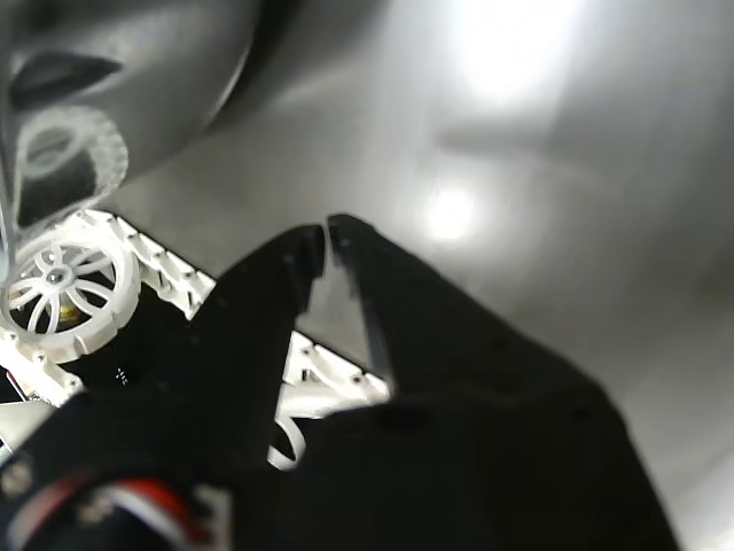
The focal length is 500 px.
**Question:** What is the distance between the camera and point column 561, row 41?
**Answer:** About 100 millimeters.

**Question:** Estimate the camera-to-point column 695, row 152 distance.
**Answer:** About 93 millimeters.

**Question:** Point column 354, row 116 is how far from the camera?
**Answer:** About 150 millimeters.

